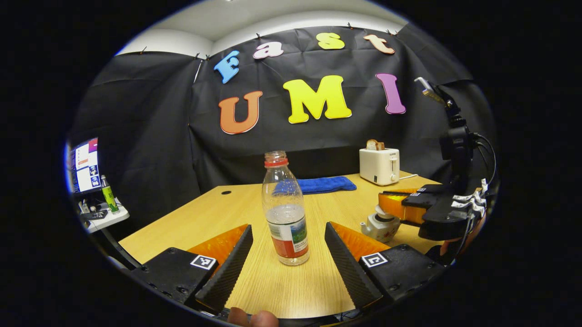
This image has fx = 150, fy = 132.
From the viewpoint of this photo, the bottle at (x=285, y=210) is 166 mm away.
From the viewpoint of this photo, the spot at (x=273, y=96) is 712 mm away.
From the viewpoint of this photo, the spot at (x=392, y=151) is 450 mm away.
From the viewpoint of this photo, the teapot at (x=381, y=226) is 177 mm away.
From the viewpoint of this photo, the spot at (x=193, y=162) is 779 mm away.
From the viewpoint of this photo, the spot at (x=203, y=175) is 802 mm away.
